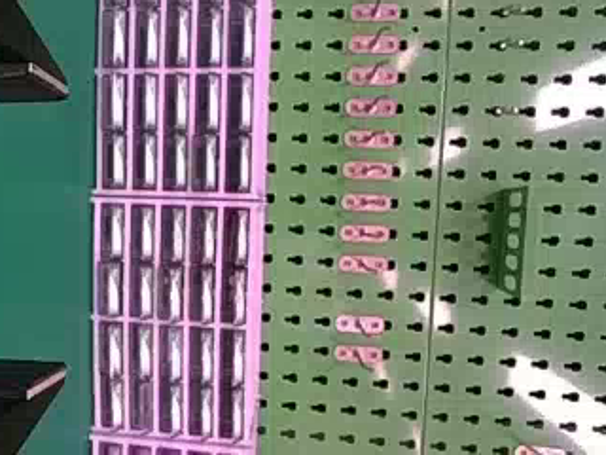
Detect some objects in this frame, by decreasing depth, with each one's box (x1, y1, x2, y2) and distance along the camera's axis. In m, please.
1. pink plastic hook: [335, 315, 384, 336], 0.678 m
2. pink plastic hook: [335, 345, 383, 368], 0.676 m
3. pink plastic hook: [339, 256, 392, 273], 0.671 m
4. pink plastic hook: [341, 226, 392, 243], 0.669 m
5. pink plastic hook: [341, 193, 394, 212], 0.666 m
6. pink plastic hook: [343, 161, 396, 180], 0.663 m
7. pink plastic hook: [345, 131, 396, 150], 0.661 m
8. pink plastic hook: [347, 99, 398, 118], 0.657 m
9. pink plastic hook: [347, 66, 400, 87], 0.653 m
10. pink plastic hook: [348, 34, 401, 55], 0.650 m
11. pink storage rack: [91, 0, 271, 455], 0.538 m

